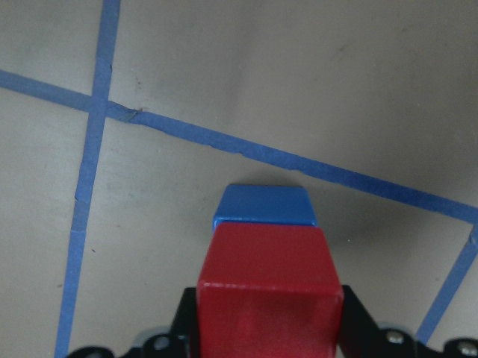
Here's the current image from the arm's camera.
**Question:** I need the approach-axis distance from the fingertips to the blue block @ column 261, row 204.
**Answer:** 24 mm

**Question:** how much left or right till im lined up with the blue block @ column 261, row 204
**Answer:** left by 1 mm

**Question:** How big a vertical shift, in the tool frame, aims the gripper at the red block @ column 271, row 294?
**Answer:** up by 22 mm

